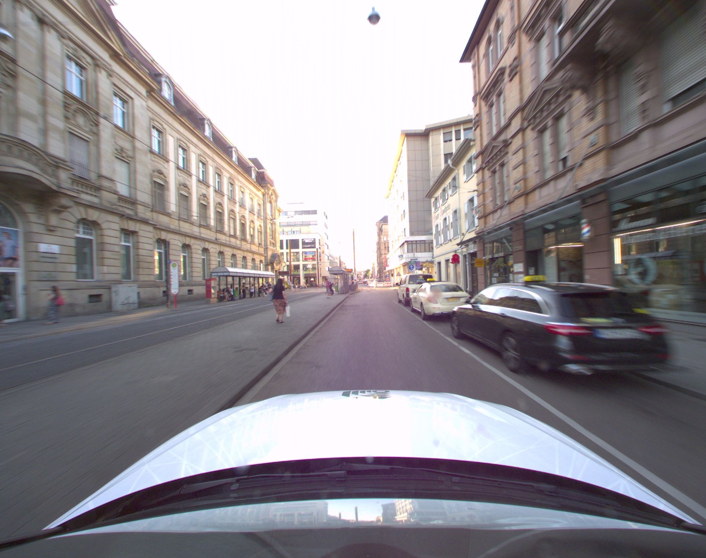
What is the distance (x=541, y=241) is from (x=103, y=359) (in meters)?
13.9

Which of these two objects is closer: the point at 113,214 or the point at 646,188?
the point at 646,188

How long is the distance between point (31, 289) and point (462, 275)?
24661 mm

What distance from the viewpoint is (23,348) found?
7902 millimetres

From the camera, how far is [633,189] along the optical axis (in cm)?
733

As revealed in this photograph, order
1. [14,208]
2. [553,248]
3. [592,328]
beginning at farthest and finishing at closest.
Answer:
[14,208] > [553,248] > [592,328]

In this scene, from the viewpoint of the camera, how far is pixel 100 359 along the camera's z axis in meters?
6.18

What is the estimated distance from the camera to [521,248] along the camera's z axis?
1274 cm

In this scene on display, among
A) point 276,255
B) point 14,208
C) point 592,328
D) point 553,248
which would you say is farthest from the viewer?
point 276,255

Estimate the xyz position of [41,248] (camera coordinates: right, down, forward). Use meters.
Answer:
(-15.29, -1.50, 14.86)

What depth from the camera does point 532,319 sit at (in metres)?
4.28

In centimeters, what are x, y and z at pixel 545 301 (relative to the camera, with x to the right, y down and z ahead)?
(289, 33, 427)

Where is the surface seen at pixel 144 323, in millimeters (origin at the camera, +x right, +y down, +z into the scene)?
(-8367, 1789, 12049)

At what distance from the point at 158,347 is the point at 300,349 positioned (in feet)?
10.0

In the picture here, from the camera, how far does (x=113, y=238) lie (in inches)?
749

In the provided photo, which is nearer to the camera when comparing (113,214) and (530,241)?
(530,241)

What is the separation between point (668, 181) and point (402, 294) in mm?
12891

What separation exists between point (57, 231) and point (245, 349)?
16602 mm

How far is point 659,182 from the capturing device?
666 centimetres

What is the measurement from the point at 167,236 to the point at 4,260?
12.1 m

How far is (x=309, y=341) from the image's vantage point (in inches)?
297

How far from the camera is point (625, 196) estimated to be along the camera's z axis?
7.56 meters
